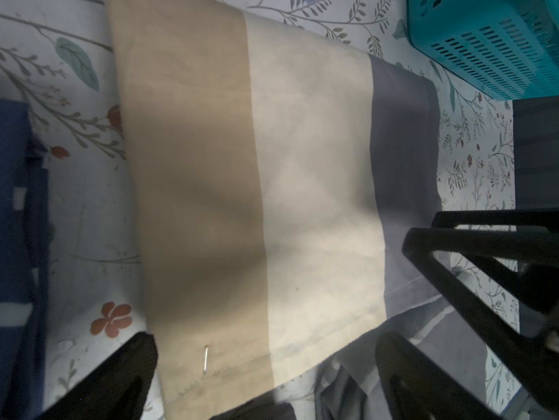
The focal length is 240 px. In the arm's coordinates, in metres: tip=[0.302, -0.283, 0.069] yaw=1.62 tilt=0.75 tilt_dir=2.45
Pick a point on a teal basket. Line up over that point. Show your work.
Teal basket: pixel (521, 47)
Spot straight below the gripper: (228, 314)
Gap right in the image ≈ 0.290 m
Gap up in the image ≈ 0.210 m
Image right, in the arm's axes = (cos(yaw), sin(yaw)) = (cos(1.62), sin(1.62)) = (-0.049, 0.999)
Image up, in the arm's axes = (-sin(yaw), cos(yaw)) = (-0.999, -0.049)
Move = gap right * image right + gap up * image up = 0.290 * (-0.049, 0.999) + 0.210 * (-0.999, -0.049) = (-0.224, 0.279) m
Goal = tip + move = (0.302, -0.283) + (-0.224, 0.279) = (0.078, -0.004) m
Distance to move = sqrt((-0.224)^2 + 0.279^2) = 0.358 m
Already lined up (within 0.02 m)? 0.358 >= 0.02, so no
